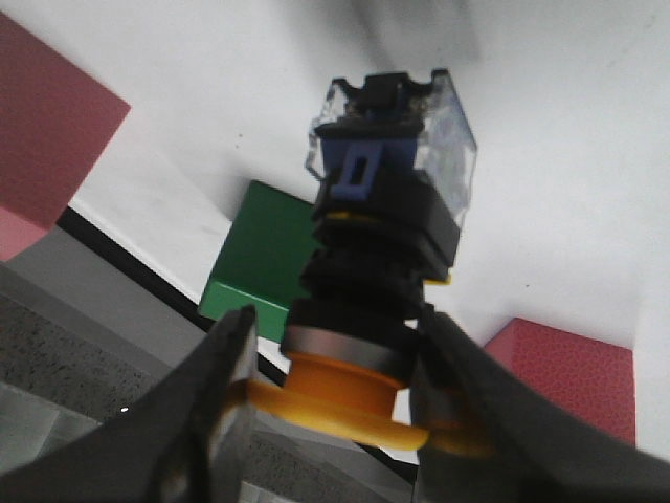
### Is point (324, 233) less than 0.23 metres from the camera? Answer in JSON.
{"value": true}

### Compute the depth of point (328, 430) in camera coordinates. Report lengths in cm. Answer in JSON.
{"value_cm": 9.1}

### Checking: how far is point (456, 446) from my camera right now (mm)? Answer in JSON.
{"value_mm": 86}

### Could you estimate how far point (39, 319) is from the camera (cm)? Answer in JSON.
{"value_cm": 28.2}

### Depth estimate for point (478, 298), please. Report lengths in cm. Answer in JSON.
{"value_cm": 25.2}

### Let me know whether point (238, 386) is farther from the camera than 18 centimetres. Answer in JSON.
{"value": false}

